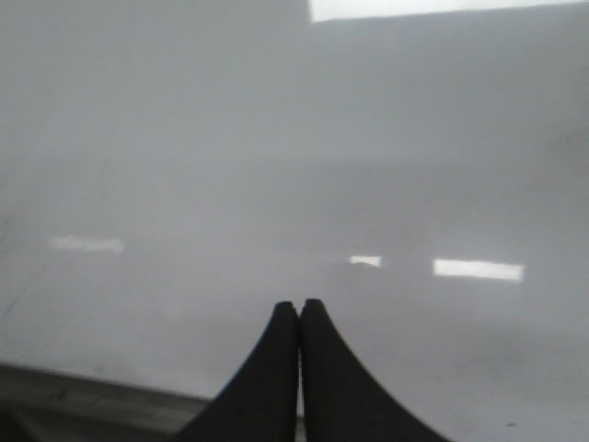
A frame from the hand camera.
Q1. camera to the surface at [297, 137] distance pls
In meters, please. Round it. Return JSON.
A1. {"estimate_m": 0.21}

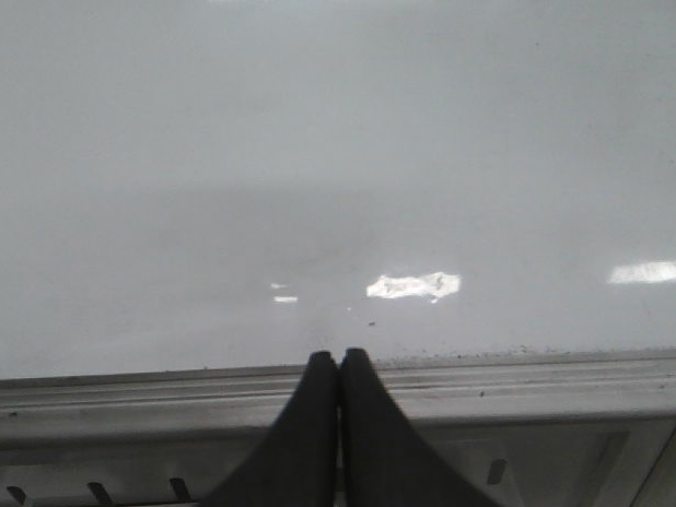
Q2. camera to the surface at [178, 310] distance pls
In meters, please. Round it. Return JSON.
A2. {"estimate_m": 0.17}

